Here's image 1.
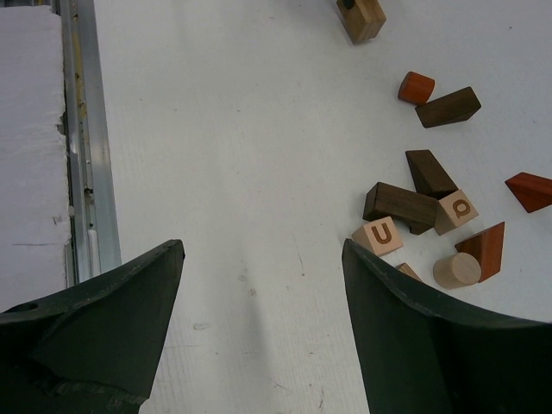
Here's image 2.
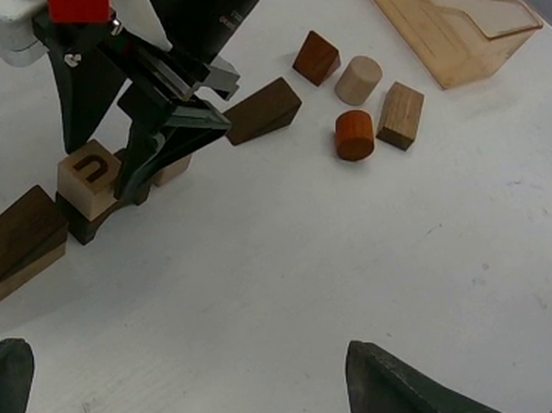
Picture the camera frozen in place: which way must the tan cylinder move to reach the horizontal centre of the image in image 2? left
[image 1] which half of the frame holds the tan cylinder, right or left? right
